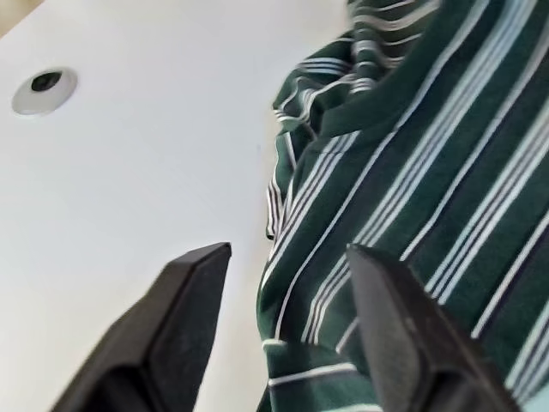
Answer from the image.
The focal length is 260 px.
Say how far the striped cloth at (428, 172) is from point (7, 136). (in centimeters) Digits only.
32.2
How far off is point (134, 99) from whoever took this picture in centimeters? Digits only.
21.5
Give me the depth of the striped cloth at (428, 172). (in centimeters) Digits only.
13.4
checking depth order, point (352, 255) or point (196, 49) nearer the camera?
point (352, 255)
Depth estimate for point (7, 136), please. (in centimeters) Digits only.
21.6
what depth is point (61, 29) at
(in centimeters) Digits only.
26.8
